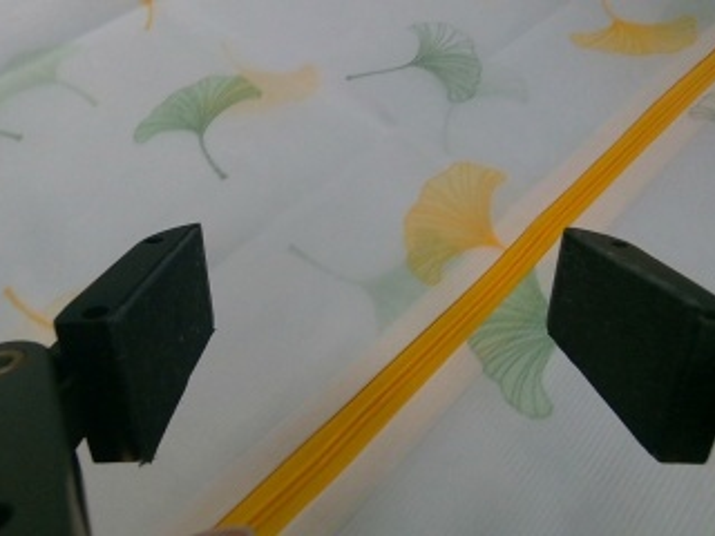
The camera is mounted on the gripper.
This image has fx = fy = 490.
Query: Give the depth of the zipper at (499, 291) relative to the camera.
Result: 15.8 centimetres
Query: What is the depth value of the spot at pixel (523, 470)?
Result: 12.9 centimetres
